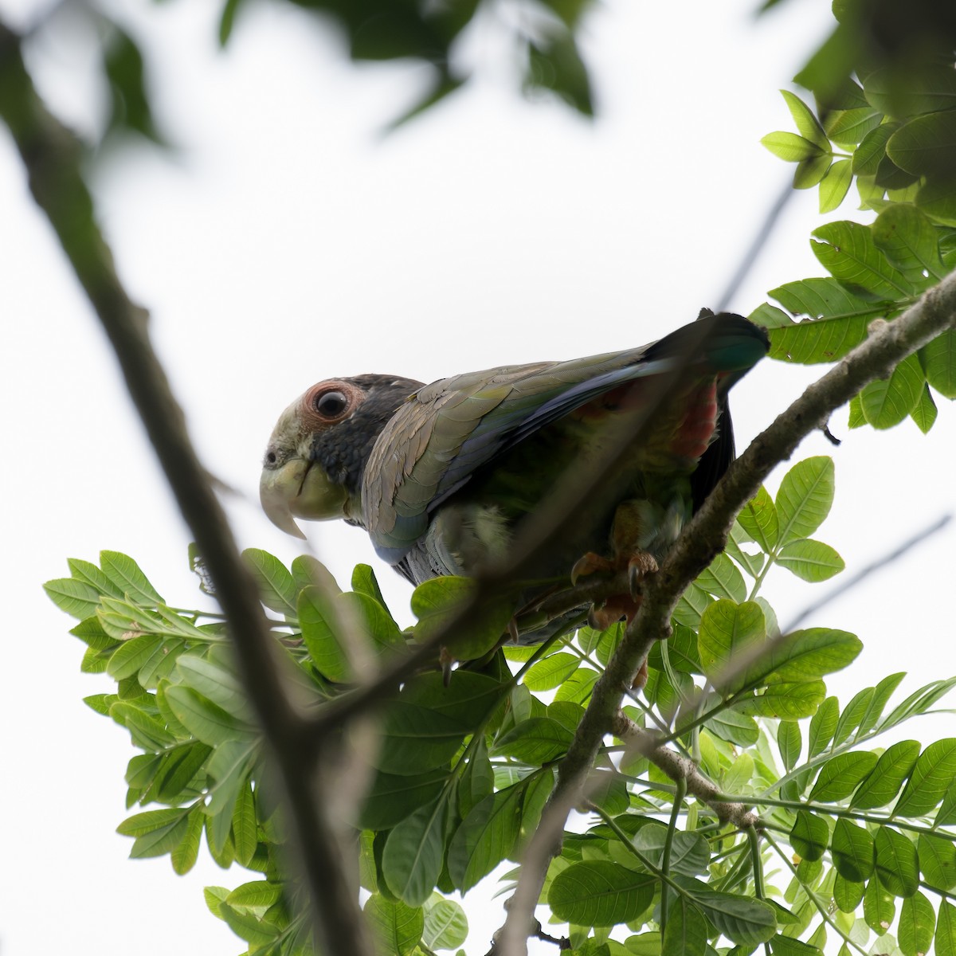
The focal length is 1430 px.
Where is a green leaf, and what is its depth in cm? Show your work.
Position in the image: (433, 720)
Edge pixels: (376, 765), (488, 677)
Span in pixels = √((488 - 376)² + (765 - 677)²) = 142 px
True span ≈ 5.3 cm
Distance = focal length × true span / span in pixels = 1430 × 5.3 / 142 = 53.4 cm
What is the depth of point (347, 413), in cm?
78.9
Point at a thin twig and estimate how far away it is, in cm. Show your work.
Position in the image: (871, 570)
Edge pixels: (787, 627), (951, 516)
Span in pixels = √((951 - 787)² + (627 - 516)²) = 198 px
True span ≈ 6.4 cm
Distance = focal length × true span / span in pixels = 1430 × 6.4 / 198 = 46.2 cm
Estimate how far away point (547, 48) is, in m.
0.35
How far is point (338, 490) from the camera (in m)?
0.78
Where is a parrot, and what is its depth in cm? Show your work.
Position in the image: (516, 458)
Edge pixels: (260, 492), (730, 427)
Span in pixels = √((730 - 260)² + (492 - 427)²) = 474 px
True span ≈ 20.4 cm
Distance = focal length × true span / span in pixels = 1430 × 20.4 / 474 = 61.5 cm
